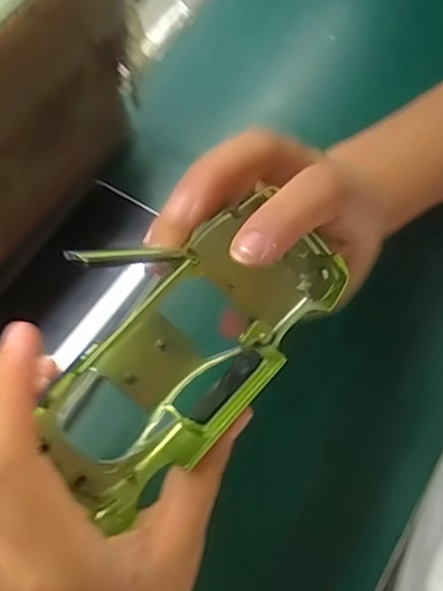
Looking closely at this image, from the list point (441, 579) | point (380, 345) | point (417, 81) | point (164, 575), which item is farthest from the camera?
point (417, 81)

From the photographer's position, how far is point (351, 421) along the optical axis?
1.494ft

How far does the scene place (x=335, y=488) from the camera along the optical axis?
46.4 cm

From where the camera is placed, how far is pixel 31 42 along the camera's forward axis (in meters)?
0.235

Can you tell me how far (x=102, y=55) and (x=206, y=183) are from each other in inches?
6.17

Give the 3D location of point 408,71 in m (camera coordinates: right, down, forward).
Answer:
(0.321, -0.388, 0.933)

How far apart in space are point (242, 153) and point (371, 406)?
12.73 inches

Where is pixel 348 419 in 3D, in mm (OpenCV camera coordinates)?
(104, 103, 456)

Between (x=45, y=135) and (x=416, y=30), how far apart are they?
29.84 inches

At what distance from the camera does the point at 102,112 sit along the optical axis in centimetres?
31.6

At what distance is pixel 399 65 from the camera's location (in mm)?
918

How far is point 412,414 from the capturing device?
0.441 m

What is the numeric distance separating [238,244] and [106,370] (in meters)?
0.076

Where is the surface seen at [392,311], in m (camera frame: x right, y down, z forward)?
(0.128, 0.011, 0.415)

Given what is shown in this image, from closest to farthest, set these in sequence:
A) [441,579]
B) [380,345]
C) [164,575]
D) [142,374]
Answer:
[164,575] < [142,374] < [441,579] < [380,345]

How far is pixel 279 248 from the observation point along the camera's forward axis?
16.9 cm

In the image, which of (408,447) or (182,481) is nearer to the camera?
(182,481)

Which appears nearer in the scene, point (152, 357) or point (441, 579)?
point (152, 357)

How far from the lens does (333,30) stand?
2.849 feet

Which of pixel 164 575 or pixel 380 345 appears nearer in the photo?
pixel 164 575

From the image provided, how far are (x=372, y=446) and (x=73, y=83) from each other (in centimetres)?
35.9

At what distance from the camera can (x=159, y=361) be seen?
0.211 meters

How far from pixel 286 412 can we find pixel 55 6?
13.91 inches
